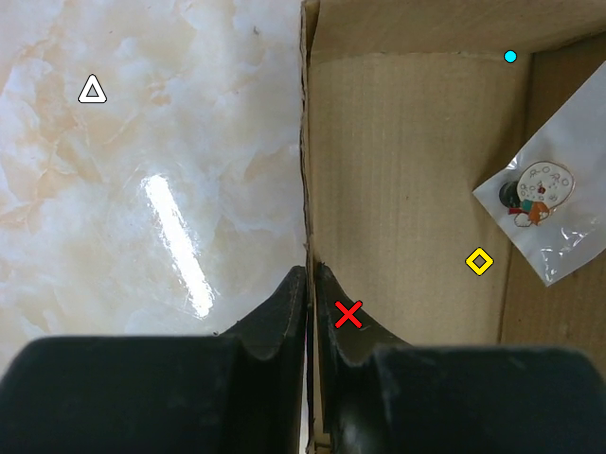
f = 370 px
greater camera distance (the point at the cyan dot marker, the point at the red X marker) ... point at the cyan dot marker
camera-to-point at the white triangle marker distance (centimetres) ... 14.6
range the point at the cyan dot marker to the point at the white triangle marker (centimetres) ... 16.2
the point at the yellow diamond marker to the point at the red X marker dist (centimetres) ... 9.1
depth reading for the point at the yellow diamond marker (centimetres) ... 15.9
